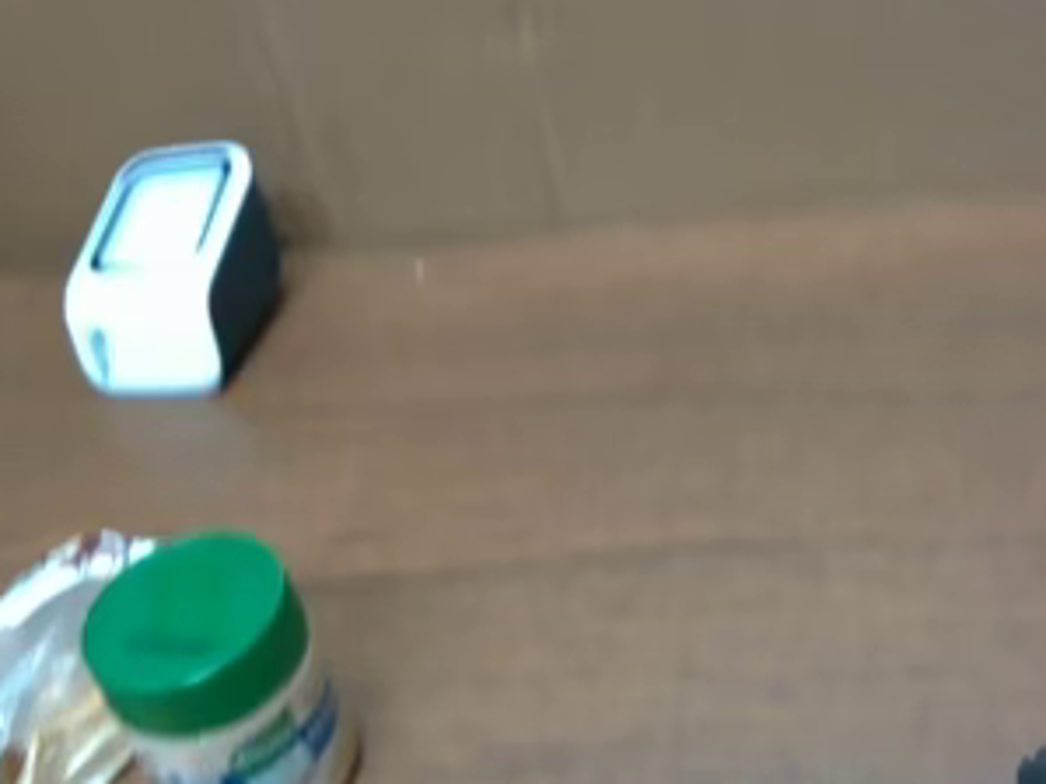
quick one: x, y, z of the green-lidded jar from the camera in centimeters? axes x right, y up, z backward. (-8.2, -7.5, -33.8)
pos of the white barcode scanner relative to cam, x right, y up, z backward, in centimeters (-14.8, 5.4, -58.2)
